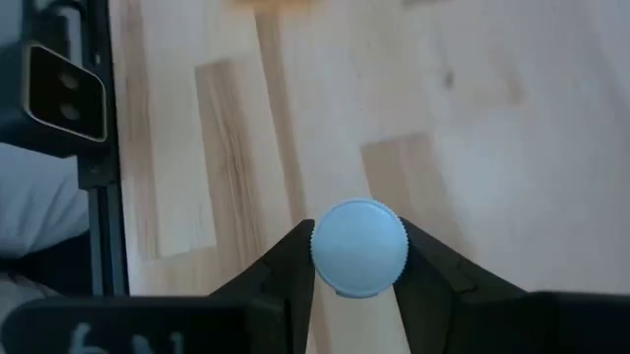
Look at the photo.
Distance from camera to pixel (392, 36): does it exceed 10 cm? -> yes
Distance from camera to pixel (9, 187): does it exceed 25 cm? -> yes
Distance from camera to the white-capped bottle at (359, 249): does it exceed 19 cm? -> no
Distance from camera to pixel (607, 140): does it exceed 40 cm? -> no
